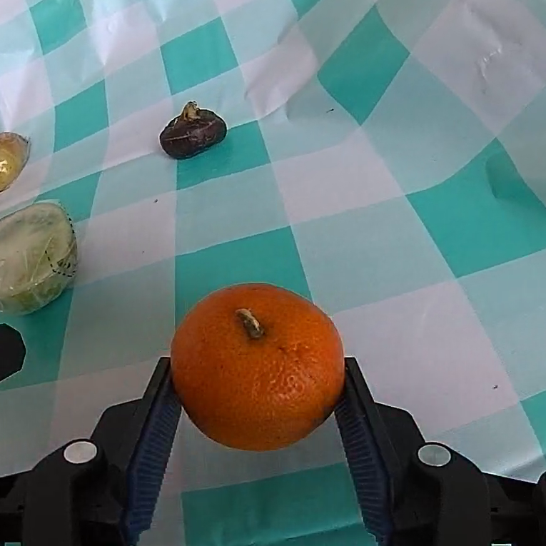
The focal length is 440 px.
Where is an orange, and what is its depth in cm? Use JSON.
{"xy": [255, 357], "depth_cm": 9.8}
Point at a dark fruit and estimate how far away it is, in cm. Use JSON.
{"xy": [196, 128], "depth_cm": 26.5}
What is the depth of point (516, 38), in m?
0.144
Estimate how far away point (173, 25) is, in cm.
33.4
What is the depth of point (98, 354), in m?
0.181
